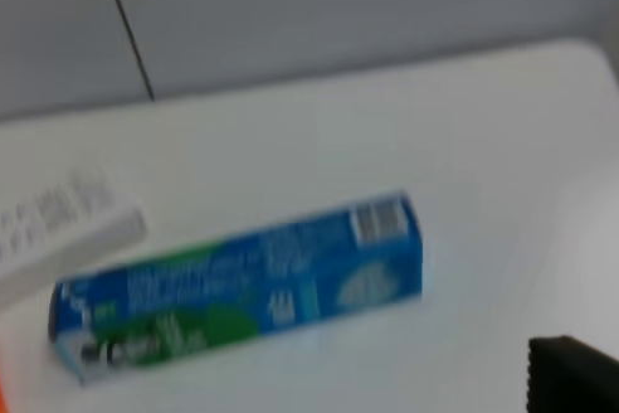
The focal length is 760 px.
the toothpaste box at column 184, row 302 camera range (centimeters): 45.0
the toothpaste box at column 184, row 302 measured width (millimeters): 66
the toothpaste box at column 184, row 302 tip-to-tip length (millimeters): 226
